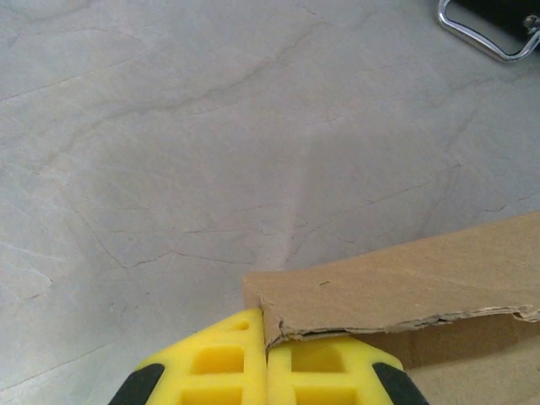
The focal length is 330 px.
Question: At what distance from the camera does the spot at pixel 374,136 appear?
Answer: roughly 295 mm

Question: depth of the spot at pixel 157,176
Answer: roughly 255 mm

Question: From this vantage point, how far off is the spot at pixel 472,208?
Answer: roughly 293 mm

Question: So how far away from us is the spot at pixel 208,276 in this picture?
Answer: roughly 243 mm

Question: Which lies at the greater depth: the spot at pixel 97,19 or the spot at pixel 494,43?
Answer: the spot at pixel 494,43

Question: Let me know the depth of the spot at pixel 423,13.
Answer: roughly 341 mm

